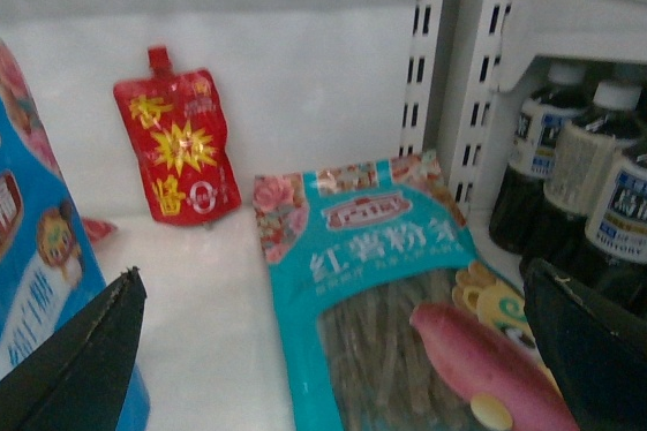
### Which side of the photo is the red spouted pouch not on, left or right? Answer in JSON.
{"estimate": "right"}

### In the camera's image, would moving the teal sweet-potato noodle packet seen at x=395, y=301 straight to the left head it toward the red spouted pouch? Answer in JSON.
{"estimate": "yes"}

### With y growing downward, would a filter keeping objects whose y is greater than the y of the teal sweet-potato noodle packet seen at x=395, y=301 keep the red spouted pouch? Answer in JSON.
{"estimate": "no"}

